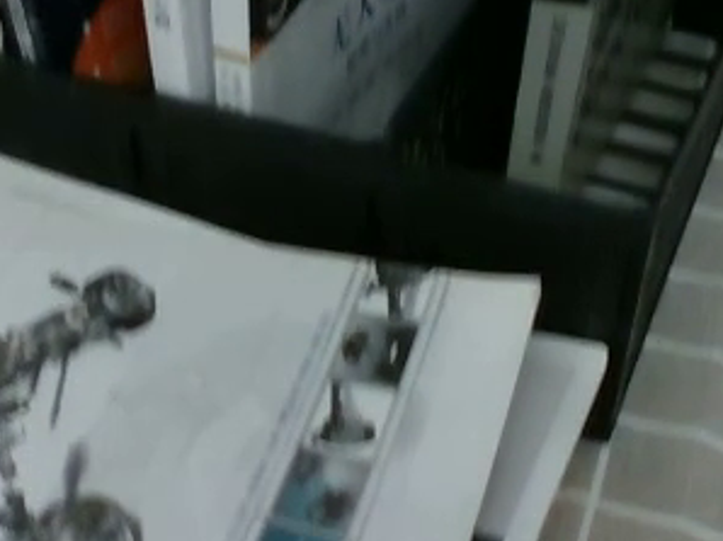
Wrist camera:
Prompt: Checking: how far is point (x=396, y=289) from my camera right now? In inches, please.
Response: 17.2in

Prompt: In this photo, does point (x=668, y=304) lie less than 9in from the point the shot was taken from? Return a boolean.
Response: false

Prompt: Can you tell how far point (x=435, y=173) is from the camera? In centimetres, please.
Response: 43.0cm

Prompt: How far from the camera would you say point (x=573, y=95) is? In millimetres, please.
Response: 484mm

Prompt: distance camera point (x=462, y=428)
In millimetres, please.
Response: 403mm

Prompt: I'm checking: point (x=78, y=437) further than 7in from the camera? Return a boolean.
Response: true

